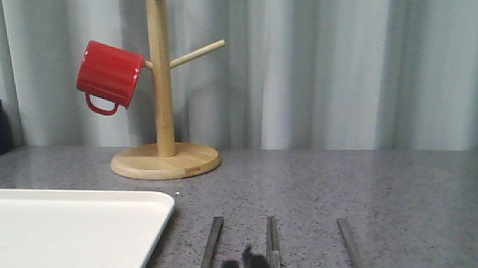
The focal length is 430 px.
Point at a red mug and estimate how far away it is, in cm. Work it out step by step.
Location: (110, 69)
Edge pixels: (79, 71), (134, 89)
Span in the image = √((134 - 79)² + (89 - 71)²) = 58 px
Real span ≈ 6.7 cm
Distance from the camera = focal length · real span / span in the image = 430 · 6.7 / 58 = 49.7 cm
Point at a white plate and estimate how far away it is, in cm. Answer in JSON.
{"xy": [51, 261], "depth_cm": 35.5}
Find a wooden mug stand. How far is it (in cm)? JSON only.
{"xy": [165, 160], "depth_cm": 58.9}
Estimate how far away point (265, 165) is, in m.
0.61
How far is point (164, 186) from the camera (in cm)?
52.7
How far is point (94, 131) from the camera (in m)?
0.72
